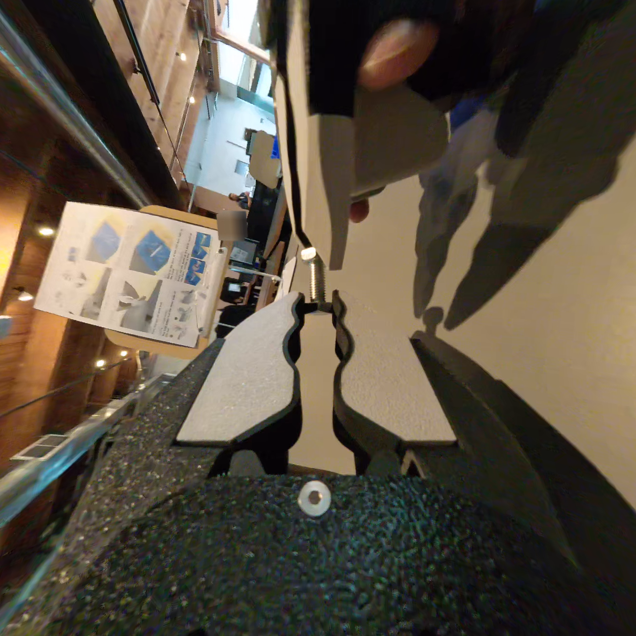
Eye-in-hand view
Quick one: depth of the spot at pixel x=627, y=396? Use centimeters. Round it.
The distance from the camera to the spot at pixel x=627, y=396 is 7 cm.

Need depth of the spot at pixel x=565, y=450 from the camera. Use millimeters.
Along the camera's viewing axis, the spot at pixel x=565, y=450 is 77 mm out.

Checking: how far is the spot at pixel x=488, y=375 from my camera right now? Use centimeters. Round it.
Seen from the camera, the spot at pixel x=488, y=375 lies at a depth of 10 cm.

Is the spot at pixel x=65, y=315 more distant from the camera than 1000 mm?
No

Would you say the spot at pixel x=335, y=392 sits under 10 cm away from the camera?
Yes

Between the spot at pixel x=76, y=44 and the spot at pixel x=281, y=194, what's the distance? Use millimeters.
Measured point to point, the spot at pixel x=76, y=44 and the spot at pixel x=281, y=194 are 2196 mm apart.

